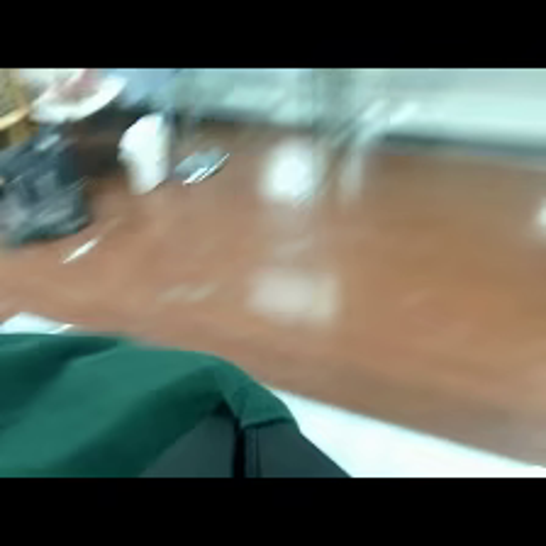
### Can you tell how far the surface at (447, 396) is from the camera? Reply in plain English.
The range from the camera to the surface at (447, 396) is 861 mm.

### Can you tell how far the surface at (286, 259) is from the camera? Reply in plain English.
The range from the camera to the surface at (286, 259) is 1166 mm.

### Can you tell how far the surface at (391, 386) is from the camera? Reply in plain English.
The range from the camera to the surface at (391, 386) is 887 mm.

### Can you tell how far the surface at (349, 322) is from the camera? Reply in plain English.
The range from the camera to the surface at (349, 322) is 1006 mm.

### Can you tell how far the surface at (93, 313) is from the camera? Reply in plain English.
The range from the camera to the surface at (93, 313) is 1096 mm.

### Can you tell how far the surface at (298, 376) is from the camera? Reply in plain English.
The range from the camera to the surface at (298, 376) is 920 mm.

